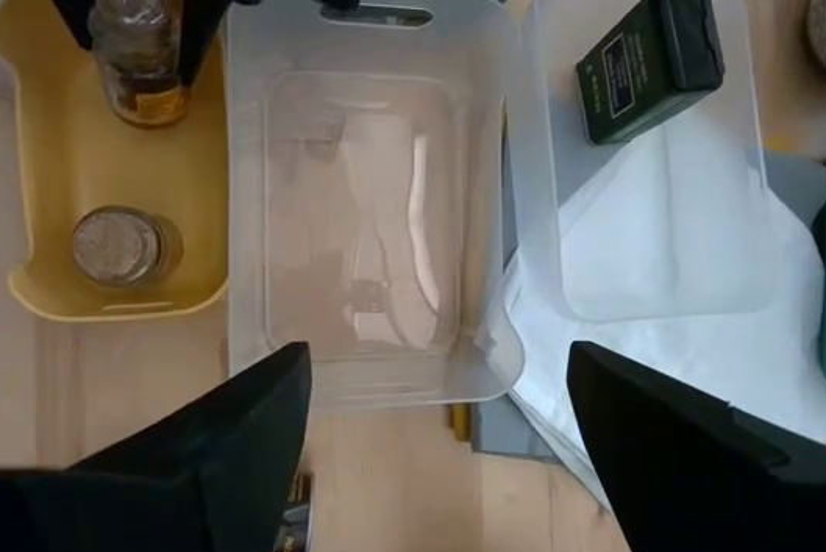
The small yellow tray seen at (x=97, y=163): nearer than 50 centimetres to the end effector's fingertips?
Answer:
Yes
